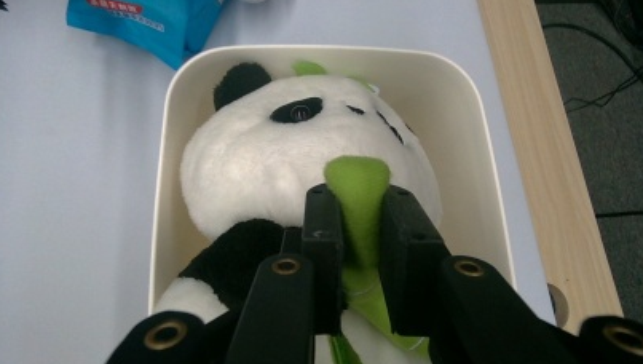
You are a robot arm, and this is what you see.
The green felt leaf at (358, 185): less than 50 mm from camera? Reply YES or NO.
NO.
Please estimate how far the green felt leaf at (358, 185) lies from the panda at (256, 162). Give it in millimeters. Reply in plain English.
The real-world distance between the green felt leaf at (358, 185) and the panda at (256, 162) is approximately 57 mm.
Let me know whether the panda at (256, 162) is farther from the camera than 300 mm. Reply YES or NO.
NO.
What's the distance from my viewpoint to the point at (71, 77) in millimeters? Reply in plain English.
In camera coordinates, the point at (71, 77) has a depth of 332 mm.
How far off is the point at (104, 126) from whoever took this picture in millimeters? Reply in plain English.
Seen from the camera, the point at (104, 126) lies at a depth of 324 mm.
So is the point at (500, 299) further from the camera than 30 mm, would you say? Reply YES or NO.
YES.
Measure the straight-line distance from the point at (399, 205) to the point at (104, 126). Give it in millimeters. Reply in plain English.
In the real scene, the point at (399, 205) and the point at (104, 126) are separated by 328 mm, point to point.
Looking at this photo, what's the depth of the point at (265, 18) in millimeters? Reply in plain English.
The point at (265, 18) appears at a camera distance of 368 mm.
